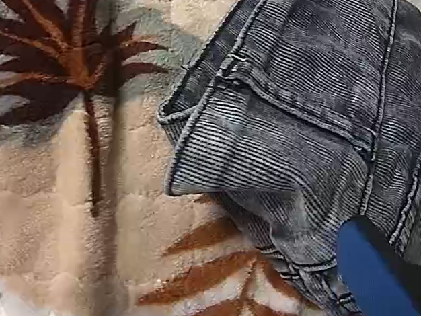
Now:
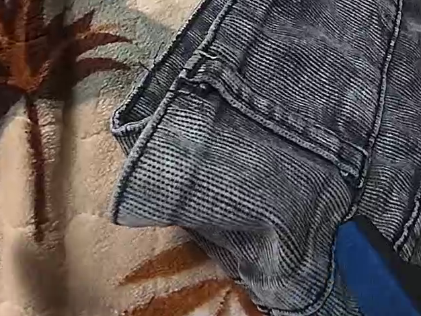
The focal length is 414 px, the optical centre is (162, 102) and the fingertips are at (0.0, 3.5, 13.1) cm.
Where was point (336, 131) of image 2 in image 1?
[348, 116]
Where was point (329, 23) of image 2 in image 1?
[335, 33]
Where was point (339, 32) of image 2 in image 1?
[344, 40]
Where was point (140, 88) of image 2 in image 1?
[180, 87]
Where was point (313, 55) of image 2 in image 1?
[324, 57]
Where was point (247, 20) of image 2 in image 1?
[268, 29]
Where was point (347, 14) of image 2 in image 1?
[349, 25]
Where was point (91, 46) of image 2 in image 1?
[135, 53]
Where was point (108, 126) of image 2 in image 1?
[153, 118]
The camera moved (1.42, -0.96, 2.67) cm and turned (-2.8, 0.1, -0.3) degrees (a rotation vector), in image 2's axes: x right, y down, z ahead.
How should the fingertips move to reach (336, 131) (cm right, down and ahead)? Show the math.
Match in image 1: (348, 116)
Lens distortion: large, but it mostly cancels out here
Without the rotation = (348, 116) rotated by (2.8, -0.1, 0.3) degrees = (347, 97)
Shift in y = 97 - 131 = -34 px
Pixels from centre = 97 - 102 = -5 px
Depth = (focal length * move down - pixels from centre * move ahead) / shift = (414 * (-0.96) - (-5) * 2.67) / (-34) = (-397.44 - (-13.35)) / (-34) = -384.09 / (-34) = 11.3 cm
Right of the camera ≈ 5.1 cm
Down from the camera ≈ 0.8 cm
From the fingertips = (right, down, depth) - fingertips = (5.1, 0.8, 11.3) - (0.0, 3.5, 13.1) = (5.1, -2.7, -1.8) cm
Between the fingers? no
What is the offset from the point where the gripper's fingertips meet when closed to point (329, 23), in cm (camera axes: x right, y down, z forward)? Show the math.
Match in image 1: (335, 33)
Lens distortion: too large to triangulate
Estimated depth ≈ 14.6 cm
Right of the camera ≈ 6.3 cm
Down from the camera ≈ -3.0 cm
From the fingertips = (right, down, depth) - fingertips = (6.3, -3.0, 14.6) - (0.0, 3.5, 13.1) = (6.3, -6.5, 1.5) cm
Between the fingers? no
